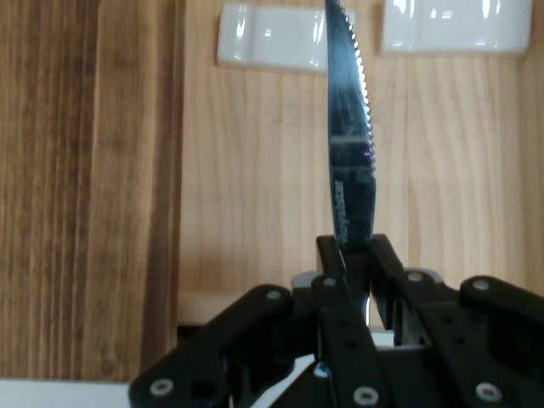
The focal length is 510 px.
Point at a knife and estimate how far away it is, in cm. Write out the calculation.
Pixel: (350, 144)
Opposite edges: (328, 125), (370, 123)
Apparent span = sqrt((370 - 328)^2 + (125 - 123)^2) = 42 px
True span: about 1.4 cm
Distance from the camera = focal length * true span / apparent span = 510 * 1.4 / 42 = 17.0 cm
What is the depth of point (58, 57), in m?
0.312
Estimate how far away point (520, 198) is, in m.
0.378
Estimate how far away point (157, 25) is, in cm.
30.6
